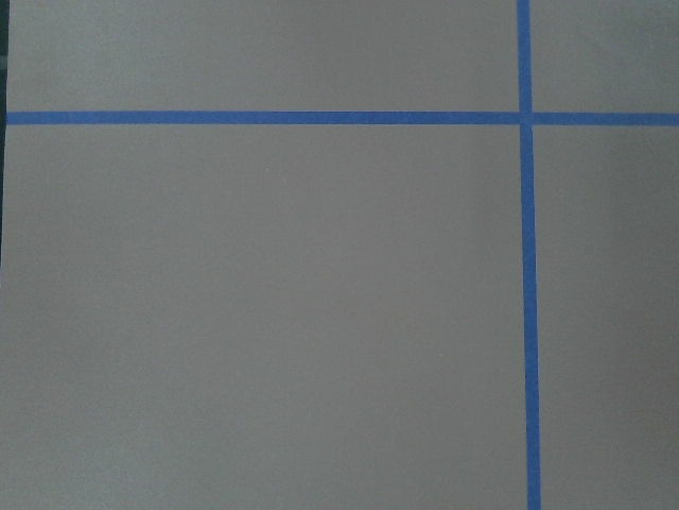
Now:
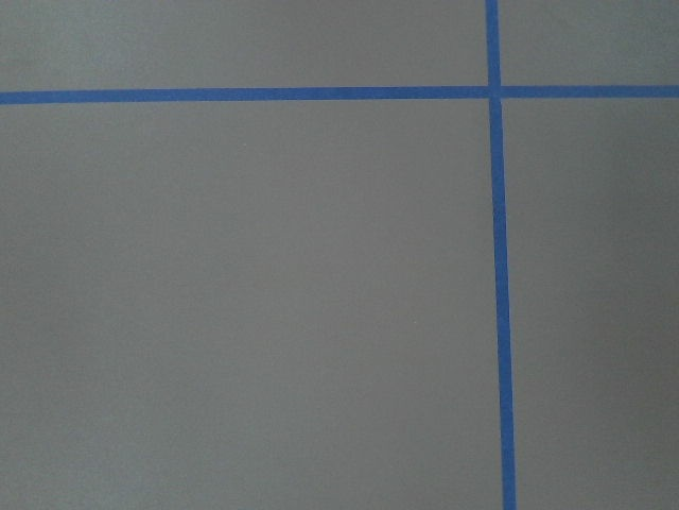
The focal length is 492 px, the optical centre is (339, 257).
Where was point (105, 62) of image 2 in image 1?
[124, 82]
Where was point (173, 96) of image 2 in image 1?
[194, 119]
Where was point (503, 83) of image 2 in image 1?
[535, 109]
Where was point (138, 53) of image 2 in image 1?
[158, 74]
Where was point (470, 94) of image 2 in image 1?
[501, 120]
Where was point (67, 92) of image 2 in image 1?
[85, 114]
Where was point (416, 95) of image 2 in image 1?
[445, 120]
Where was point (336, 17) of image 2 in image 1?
[364, 38]
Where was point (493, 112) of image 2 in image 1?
[525, 139]
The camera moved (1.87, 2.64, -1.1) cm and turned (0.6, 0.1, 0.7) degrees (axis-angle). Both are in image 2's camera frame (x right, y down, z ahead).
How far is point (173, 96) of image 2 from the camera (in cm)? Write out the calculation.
In image 1: (194, 119)
Lens distortion: small
Corrected for the turn = (194, 119) rotated by (-0.6, -0.1, -0.7) degrees = (192, 126)
Parallax in y = 126 − 96 = 30 px
Pixels from centre = 126 − 257 = -131 px
Depth = (focal length × move down − pixels from centre × move ahead) / parallax = (492 × 2.64 − (-131) × (-1.1)) / 30 = (1298.88 − 144.1) / 30 = 1154.78 / 30 = 38.5 cm
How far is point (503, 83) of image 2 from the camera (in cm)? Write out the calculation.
In image 1: (535, 109)
Lens distortion: small
Corrected for the turn = (535, 109) rotated by (-0.6, -0.1, -0.7) degrees = (532, 112)
Parallax in x = 532 − 503 = 29 px
Pixels from centre = 532 − 339 = 193 px
Depth = (focal length × move right − pixels from centre × move ahead) / parallax = (492 × 1.87 − 193 × (-1.1)) / 29 = (920.04 − (-212.3)) / 29 = 1132.34 / 29 = 39.0 cm
